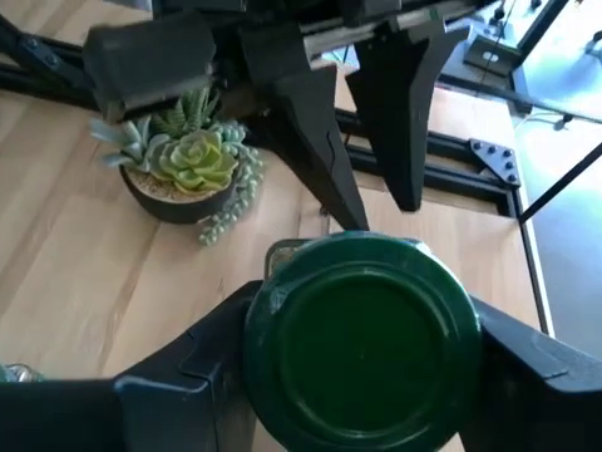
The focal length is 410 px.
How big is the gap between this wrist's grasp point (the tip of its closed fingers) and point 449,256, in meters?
0.288

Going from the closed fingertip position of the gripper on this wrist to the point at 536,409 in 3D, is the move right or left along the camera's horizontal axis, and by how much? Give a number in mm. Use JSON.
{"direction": "right", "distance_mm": 21}

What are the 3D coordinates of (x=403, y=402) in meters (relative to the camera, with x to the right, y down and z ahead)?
(0.018, 0.031, 0.070)

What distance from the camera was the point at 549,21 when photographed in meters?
1.865

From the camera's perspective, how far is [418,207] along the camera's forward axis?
184 millimetres

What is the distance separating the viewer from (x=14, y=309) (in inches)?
12.70

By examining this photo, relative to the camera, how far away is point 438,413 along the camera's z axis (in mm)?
70

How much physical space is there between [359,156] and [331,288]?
395 millimetres

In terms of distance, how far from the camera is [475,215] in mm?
400

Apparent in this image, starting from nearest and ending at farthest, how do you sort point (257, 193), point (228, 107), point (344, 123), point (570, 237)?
point (228, 107) < point (257, 193) < point (344, 123) < point (570, 237)

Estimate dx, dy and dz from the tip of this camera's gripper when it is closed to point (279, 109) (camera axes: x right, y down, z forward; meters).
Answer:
(-0.021, -0.059, 0.034)

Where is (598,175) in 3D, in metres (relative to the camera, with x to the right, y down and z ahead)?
(1.350, -0.230, 1.788)

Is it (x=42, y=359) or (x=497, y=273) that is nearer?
(x=42, y=359)

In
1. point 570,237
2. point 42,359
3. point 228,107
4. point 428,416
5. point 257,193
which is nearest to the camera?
point 428,416

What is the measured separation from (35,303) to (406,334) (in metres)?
0.349

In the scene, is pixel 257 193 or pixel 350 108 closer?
pixel 257 193

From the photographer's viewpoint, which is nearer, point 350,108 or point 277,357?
point 277,357

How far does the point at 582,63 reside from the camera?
7.468 ft

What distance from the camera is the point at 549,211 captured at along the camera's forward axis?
1617 millimetres

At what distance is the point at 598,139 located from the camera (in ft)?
6.288

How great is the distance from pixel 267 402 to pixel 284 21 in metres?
0.119

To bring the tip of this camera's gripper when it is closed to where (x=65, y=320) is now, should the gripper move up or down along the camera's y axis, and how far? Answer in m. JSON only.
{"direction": "down", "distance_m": 0.057}

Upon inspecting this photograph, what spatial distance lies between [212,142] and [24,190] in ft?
0.618

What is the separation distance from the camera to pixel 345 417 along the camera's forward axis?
0.233 feet

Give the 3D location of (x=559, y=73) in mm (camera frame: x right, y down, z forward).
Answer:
(1424, -837, 2175)

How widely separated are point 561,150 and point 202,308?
2.000m

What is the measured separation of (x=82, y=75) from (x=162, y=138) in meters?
0.176
